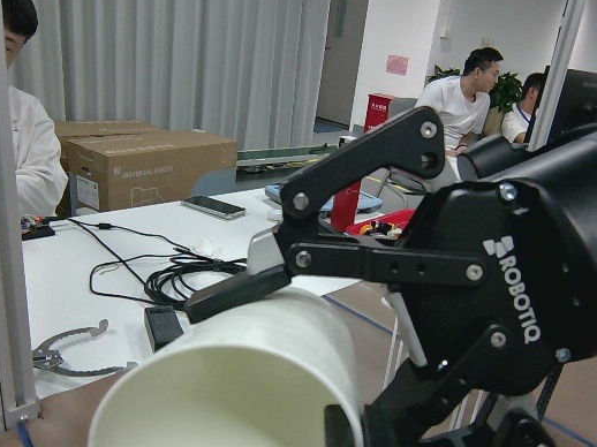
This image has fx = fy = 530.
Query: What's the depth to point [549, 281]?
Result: 17.3 cm
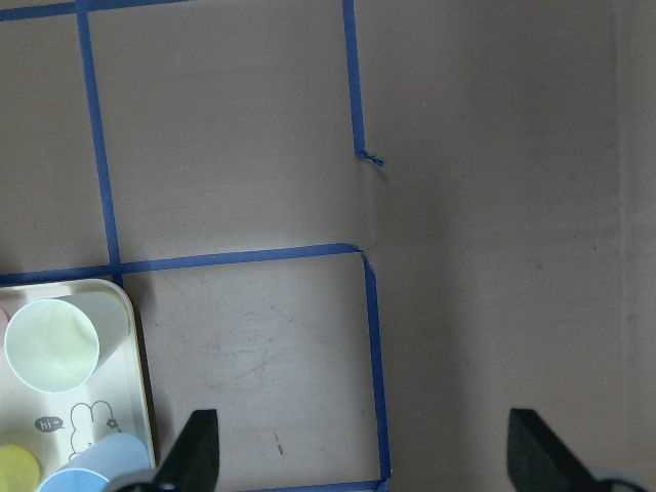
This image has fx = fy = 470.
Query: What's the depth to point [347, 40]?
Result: 42.5 cm
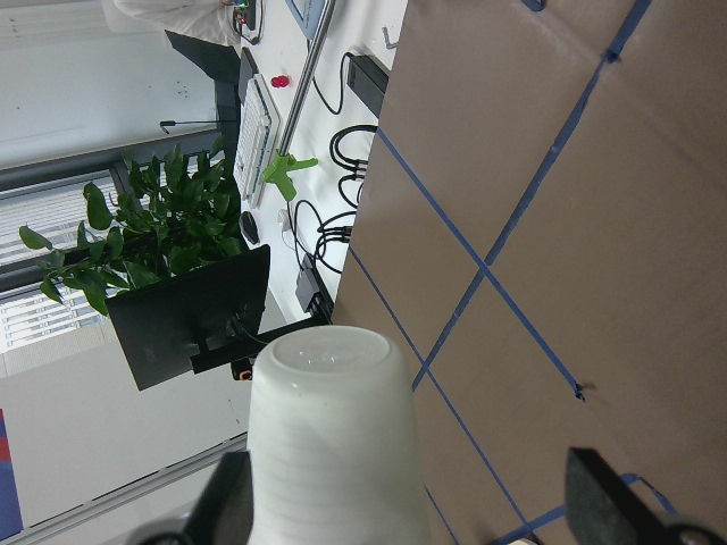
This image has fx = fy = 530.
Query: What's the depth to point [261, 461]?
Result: 18.1 cm
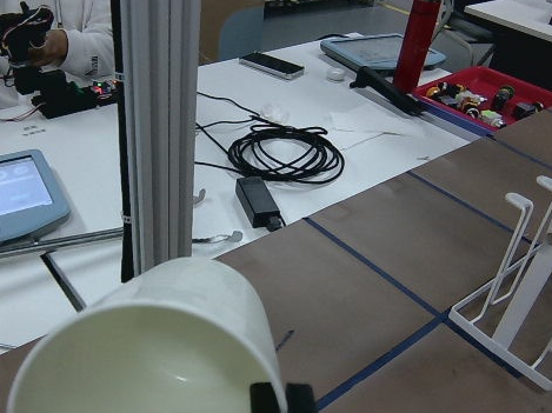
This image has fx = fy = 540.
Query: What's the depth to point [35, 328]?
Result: 66.0 cm
